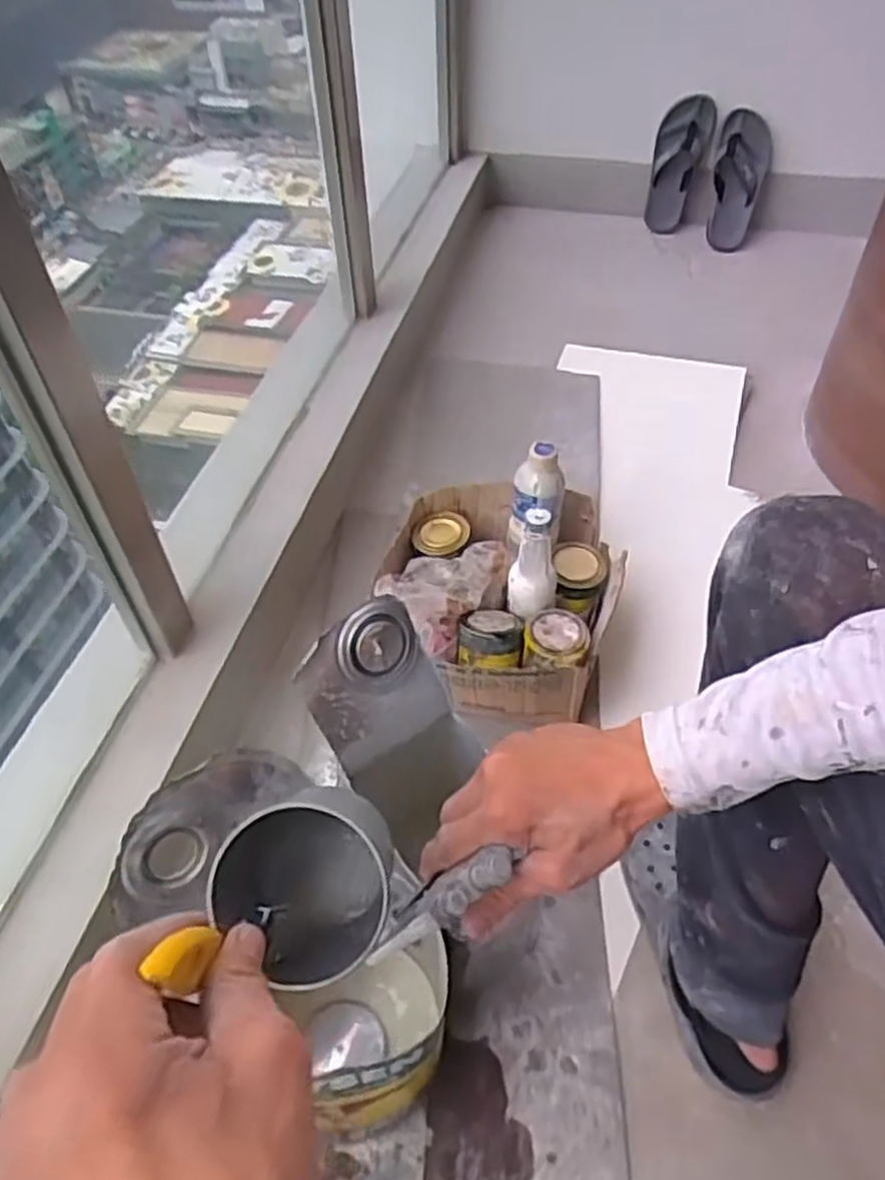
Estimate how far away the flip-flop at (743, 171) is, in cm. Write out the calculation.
Edges: (752, 110), (726, 252)
Real size ≈ 28.8 cm
Apparent size = √((752 − 726)² + (252 − 110)²) = 144 px
Focal length ≈ 790 px
Depth = focal length × real size / apparent size = 790 × 28.8 / 144 = 158.0 cm
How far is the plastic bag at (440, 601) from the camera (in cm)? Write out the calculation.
Edges: (413, 627), (504, 544)
Real size ≈ 14.1 cm
Apparent size = √((504 − 413)² + (627 − 544)²) = 123 px
Depth = focal length × real size / apparent size = 790 × 14.1 / 123 = 90.6 cm
